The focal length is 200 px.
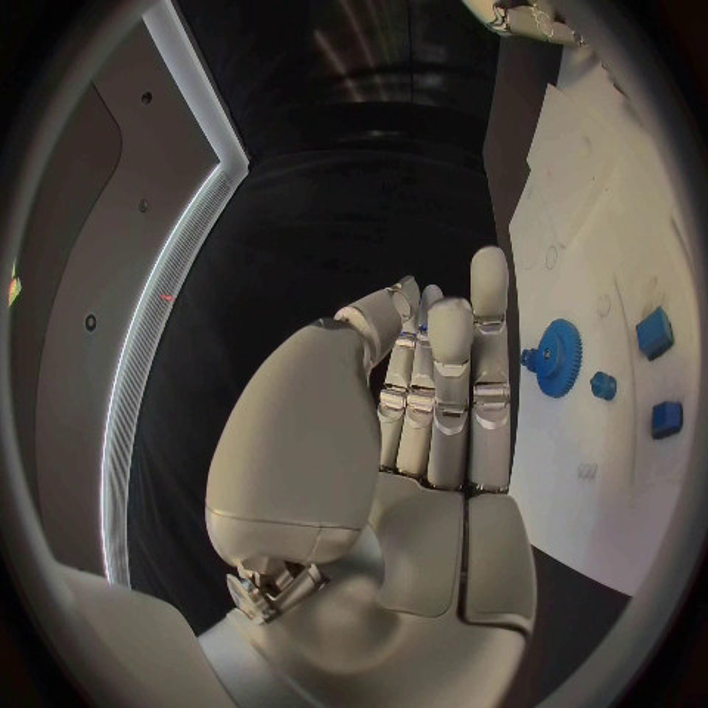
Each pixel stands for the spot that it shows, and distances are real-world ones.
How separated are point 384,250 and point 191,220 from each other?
137.6 cm

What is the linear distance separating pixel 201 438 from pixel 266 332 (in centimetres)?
50.0

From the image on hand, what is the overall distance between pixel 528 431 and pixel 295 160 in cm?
162.5

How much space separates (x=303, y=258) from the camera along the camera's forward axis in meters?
0.821

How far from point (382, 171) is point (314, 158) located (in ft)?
1.700

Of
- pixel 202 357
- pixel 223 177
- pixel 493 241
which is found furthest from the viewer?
pixel 223 177

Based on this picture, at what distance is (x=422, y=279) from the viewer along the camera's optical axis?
675 millimetres

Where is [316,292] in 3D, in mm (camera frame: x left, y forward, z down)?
(156, 755, -195)

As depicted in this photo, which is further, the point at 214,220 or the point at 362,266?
the point at 214,220

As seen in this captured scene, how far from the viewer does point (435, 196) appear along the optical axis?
76.7cm

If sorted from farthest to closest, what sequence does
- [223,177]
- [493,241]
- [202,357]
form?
[223,177], [202,357], [493,241]

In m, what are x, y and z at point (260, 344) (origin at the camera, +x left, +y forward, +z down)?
(0.389, 0.754, -0.036)

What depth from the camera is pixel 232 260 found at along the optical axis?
3.122ft

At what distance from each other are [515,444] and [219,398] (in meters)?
0.962

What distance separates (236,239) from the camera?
99.9 cm

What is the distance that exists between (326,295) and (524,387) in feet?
2.187

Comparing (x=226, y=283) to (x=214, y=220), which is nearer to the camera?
(x=226, y=283)

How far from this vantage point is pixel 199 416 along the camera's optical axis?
73.7 cm

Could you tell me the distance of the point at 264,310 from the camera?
0.792 metres

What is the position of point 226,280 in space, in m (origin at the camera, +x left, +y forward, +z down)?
(0.700, 0.916, -0.321)

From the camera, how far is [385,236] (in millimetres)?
760

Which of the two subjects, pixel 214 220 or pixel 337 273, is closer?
pixel 337 273

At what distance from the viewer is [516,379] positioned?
0.219 meters
